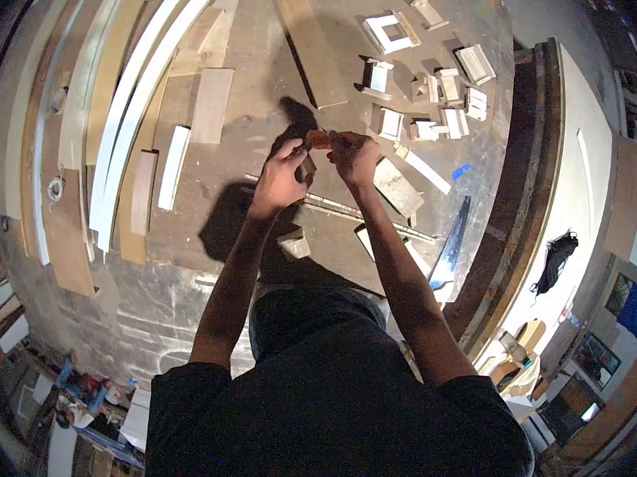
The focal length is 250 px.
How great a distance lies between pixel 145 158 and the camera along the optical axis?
0.437m

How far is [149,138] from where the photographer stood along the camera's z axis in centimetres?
43.2

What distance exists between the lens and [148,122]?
41.5 centimetres

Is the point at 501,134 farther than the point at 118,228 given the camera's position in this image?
Yes

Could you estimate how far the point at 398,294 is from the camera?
14.90 inches

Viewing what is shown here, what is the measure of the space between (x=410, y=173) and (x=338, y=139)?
0.241 metres

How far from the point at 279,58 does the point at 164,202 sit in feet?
1.388

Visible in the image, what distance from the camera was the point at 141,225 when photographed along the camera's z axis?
1.589 feet

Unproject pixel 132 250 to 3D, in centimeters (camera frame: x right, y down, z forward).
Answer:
(-48.2, 3.3, 50.8)

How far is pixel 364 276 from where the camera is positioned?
63.3 cm

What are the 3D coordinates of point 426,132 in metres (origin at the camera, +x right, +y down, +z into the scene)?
(0.256, -0.250, 0.502)

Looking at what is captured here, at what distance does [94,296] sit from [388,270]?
1.694 m

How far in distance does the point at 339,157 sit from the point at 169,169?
37.5 cm

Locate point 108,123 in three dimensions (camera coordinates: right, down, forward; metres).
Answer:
(-0.480, -0.266, 0.361)

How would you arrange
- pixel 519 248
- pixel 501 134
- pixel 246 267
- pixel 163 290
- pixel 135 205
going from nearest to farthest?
1. pixel 246 267
2. pixel 135 205
3. pixel 501 134
4. pixel 519 248
5. pixel 163 290

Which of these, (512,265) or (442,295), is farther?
(512,265)

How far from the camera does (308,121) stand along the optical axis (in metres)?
0.495

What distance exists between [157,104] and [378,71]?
506 mm

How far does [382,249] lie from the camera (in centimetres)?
39.0

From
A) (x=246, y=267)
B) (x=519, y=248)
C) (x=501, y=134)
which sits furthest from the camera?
(x=519, y=248)

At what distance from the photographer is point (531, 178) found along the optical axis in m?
0.816

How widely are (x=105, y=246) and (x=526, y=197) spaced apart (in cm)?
161.5

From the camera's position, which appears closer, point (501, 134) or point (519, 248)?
point (501, 134)
